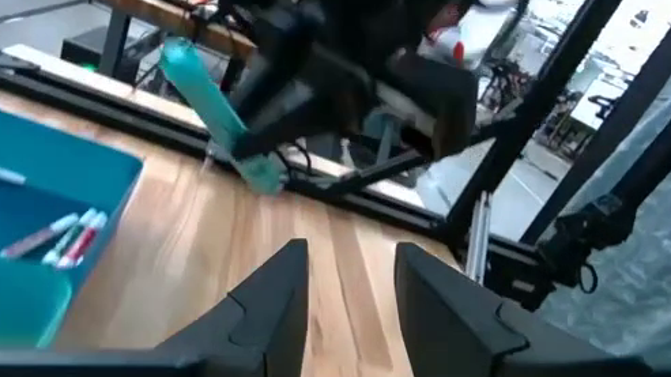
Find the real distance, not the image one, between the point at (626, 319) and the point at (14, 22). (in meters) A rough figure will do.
4.0 m
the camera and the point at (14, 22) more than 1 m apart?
yes
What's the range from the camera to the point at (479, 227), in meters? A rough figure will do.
0.7 m
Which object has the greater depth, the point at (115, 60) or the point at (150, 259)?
the point at (115, 60)
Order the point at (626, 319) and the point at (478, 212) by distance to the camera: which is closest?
the point at (478, 212)
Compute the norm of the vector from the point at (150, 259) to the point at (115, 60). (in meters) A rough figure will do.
1.4 m
